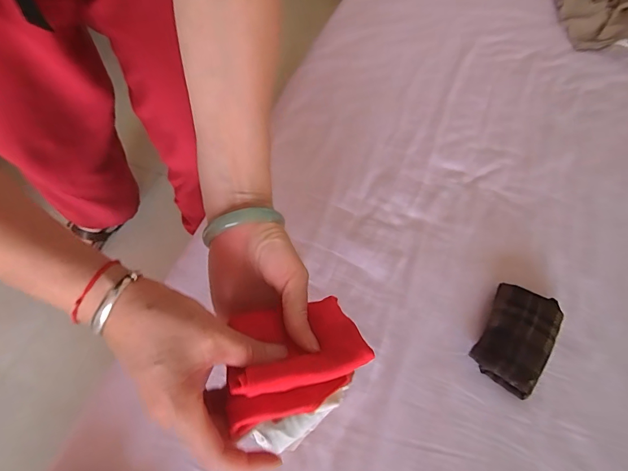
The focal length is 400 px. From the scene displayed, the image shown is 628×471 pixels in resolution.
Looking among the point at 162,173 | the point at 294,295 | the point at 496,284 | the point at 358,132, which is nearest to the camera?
the point at 294,295

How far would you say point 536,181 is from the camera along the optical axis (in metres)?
0.554

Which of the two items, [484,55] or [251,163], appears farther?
[484,55]

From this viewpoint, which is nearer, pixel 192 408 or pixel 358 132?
pixel 192 408

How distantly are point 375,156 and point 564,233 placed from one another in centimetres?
26.5

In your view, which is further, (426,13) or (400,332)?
(426,13)

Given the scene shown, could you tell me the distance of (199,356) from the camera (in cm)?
24.5

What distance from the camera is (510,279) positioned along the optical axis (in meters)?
0.458

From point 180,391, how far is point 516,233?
0.443m

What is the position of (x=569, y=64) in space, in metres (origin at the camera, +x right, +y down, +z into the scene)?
(0.438, -0.293, 0.678)

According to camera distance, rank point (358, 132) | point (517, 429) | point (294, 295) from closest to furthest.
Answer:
point (294, 295) < point (517, 429) < point (358, 132)

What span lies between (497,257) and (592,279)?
0.371 feet

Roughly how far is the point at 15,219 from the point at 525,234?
52.3cm

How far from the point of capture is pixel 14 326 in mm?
904

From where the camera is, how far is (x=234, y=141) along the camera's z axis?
0.303m

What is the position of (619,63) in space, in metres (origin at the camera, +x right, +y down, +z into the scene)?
(0.491, -0.277, 0.635)

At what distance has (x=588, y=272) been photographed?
18.75 inches

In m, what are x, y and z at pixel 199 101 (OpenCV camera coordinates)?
(-0.089, -0.104, 0.307)

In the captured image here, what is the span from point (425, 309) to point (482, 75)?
428 millimetres

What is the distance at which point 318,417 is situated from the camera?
1.218 feet

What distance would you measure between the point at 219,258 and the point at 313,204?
0.214m

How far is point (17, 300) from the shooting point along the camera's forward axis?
0.933m

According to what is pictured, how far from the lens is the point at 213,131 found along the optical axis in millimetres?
304
